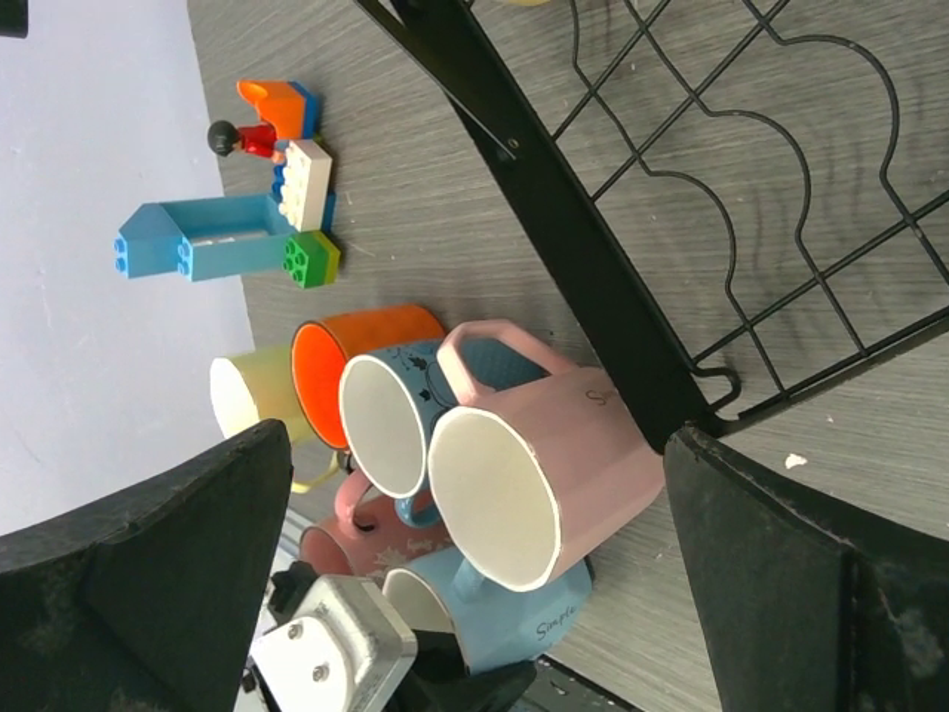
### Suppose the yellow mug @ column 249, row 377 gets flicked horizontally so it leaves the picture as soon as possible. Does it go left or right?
Left.

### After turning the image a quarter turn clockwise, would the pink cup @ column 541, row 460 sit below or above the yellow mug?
Below.

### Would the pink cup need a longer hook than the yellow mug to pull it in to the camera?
No.

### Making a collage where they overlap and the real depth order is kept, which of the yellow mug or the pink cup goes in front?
The pink cup.

